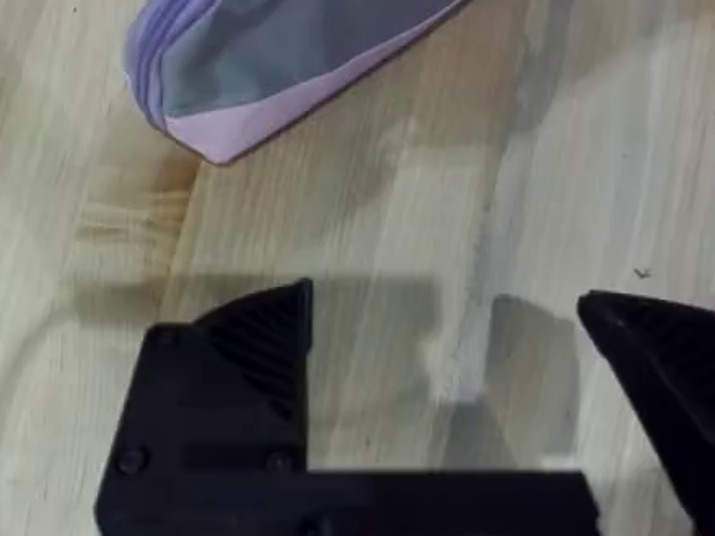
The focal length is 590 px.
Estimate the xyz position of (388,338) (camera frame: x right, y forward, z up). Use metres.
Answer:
(0.014, 0.282, -0.033)

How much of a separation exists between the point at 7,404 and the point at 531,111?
284 mm

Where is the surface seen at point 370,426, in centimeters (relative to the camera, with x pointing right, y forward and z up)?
(0.6, 27.6, -7.3)

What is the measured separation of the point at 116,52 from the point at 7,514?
21.5 centimetres

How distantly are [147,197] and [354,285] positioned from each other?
105 millimetres

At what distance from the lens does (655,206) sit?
309 millimetres

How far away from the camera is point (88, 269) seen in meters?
0.264

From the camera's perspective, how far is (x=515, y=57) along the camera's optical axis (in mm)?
306

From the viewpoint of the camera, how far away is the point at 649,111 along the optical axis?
1.030 feet

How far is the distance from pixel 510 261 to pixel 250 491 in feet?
0.711

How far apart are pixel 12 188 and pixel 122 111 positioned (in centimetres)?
6.2

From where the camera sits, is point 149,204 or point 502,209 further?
point 502,209

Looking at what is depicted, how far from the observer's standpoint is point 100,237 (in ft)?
0.874

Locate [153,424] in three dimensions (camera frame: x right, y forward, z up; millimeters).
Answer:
(-42, 119, -32)

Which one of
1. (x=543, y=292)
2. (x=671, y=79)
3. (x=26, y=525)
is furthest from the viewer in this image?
(x=671, y=79)

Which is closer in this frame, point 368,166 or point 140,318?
point 140,318

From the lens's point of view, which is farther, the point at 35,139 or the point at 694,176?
the point at 694,176

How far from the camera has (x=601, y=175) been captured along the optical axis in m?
0.306

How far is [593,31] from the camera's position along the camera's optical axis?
0.314m

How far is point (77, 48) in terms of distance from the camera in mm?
274

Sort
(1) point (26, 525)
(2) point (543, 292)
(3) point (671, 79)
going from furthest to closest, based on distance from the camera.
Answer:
(3) point (671, 79), (2) point (543, 292), (1) point (26, 525)

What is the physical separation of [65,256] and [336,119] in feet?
0.467

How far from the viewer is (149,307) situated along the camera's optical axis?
266mm
